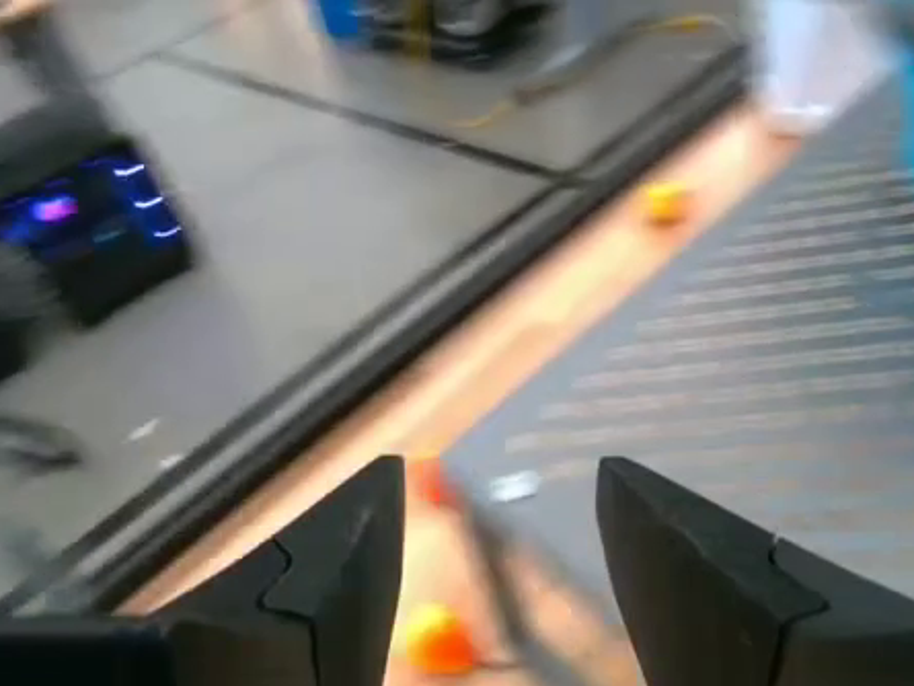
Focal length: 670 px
(1) How far off is the small orange-yellow toy fruit located at (436, 639) from whoever took this picture?
a: 64.2cm
b: 30.8cm
c: 133.8cm
d: 278.6cm
Solution: b
(2) In the wrist camera's image, what's the vertical gap between the small orange-yellow toy fruit located at (436, 639) and the gripper's pointing direction?
a: 16.6cm down
b: 16.6cm up
Solution: a
(3) Is the gripper to the left of the small orange-yellow toy fruit located at (436, 639) in the image?
a: No
b: Yes
Solution: a
